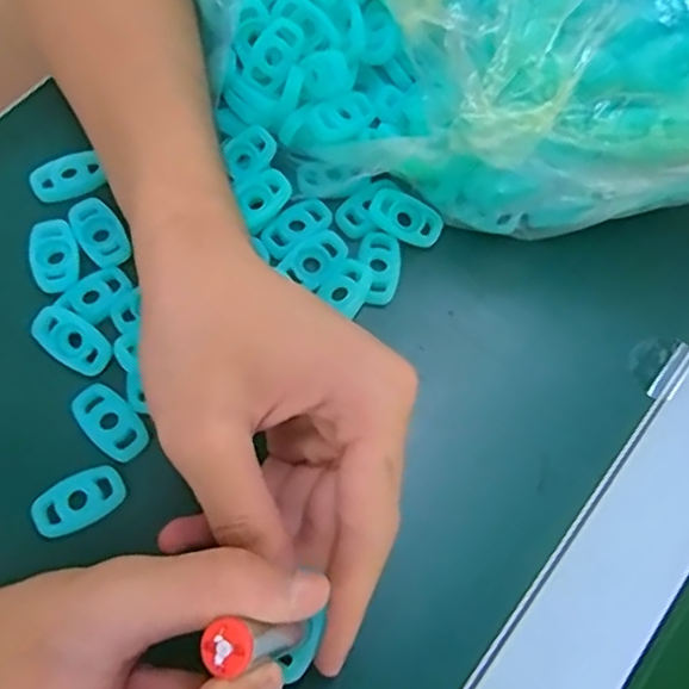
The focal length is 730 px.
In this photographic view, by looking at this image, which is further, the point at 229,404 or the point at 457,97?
the point at 457,97

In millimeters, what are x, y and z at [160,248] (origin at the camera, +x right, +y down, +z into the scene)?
(-57, -30, 227)

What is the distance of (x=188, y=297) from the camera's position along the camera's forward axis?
8.66 inches

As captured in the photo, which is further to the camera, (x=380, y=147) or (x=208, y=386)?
(x=380, y=147)

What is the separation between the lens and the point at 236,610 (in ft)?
0.608

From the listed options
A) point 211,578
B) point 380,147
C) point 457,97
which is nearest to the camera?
point 211,578

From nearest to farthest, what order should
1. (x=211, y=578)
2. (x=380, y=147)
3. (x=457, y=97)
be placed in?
(x=211, y=578), (x=457, y=97), (x=380, y=147)

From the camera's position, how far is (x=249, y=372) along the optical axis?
21.1 centimetres

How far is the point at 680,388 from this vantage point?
0.295m

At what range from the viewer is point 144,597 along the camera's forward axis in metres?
0.188

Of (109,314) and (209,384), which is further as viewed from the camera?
(109,314)

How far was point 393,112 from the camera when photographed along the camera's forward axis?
0.317 meters

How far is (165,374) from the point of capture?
0.701 feet

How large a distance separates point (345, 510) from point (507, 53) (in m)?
0.159

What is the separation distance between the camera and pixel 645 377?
0.979ft

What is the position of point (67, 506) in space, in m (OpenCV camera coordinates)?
(-0.099, 0.058, 0.261)

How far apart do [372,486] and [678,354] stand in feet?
0.538

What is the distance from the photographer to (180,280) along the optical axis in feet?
0.730

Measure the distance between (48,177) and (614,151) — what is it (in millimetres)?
229

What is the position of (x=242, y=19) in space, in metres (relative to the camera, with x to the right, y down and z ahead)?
(-0.043, -0.138, 0.308)

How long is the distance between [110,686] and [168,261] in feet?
0.392

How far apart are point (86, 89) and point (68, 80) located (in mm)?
13

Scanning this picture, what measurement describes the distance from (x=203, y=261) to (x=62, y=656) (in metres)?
0.116
